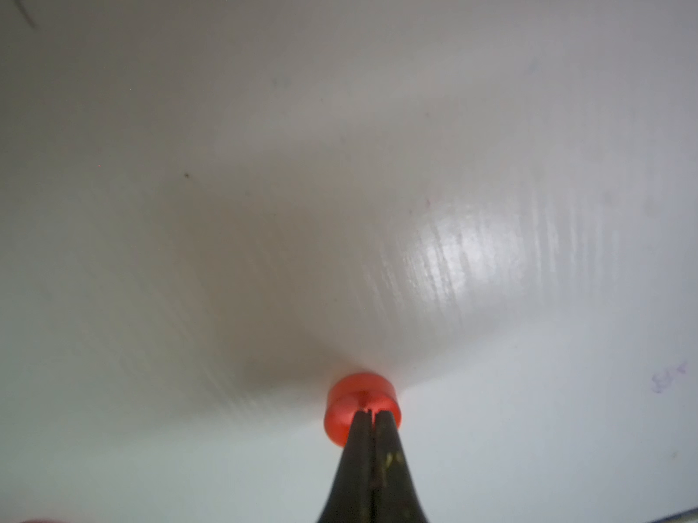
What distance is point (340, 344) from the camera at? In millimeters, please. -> 97mm
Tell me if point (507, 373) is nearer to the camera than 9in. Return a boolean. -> True
